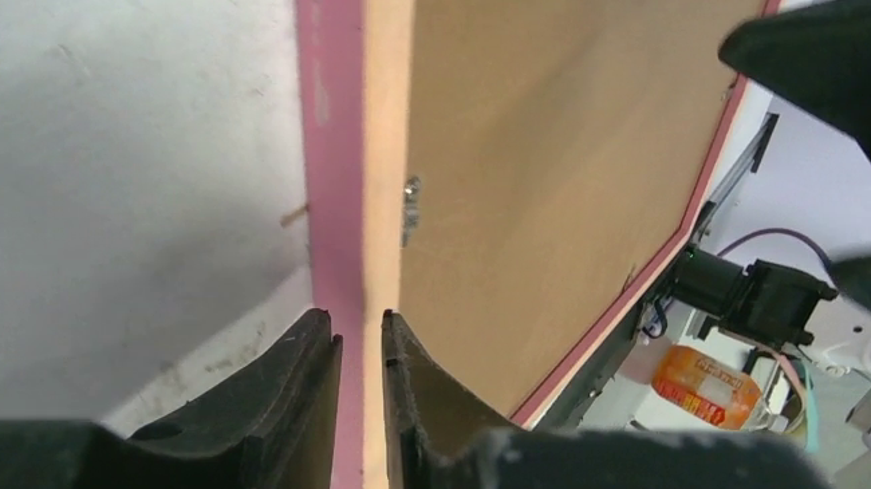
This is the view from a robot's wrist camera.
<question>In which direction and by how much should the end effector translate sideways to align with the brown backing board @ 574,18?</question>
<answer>Right 0.077 metres.</answer>
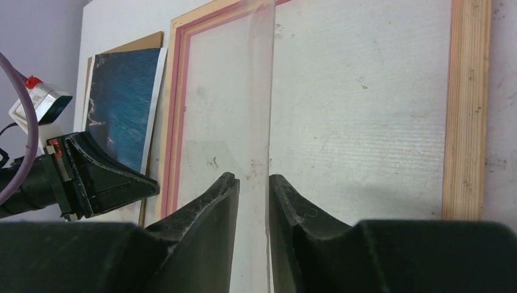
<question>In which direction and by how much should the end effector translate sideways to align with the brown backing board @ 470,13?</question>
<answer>Right 0.145 metres.</answer>
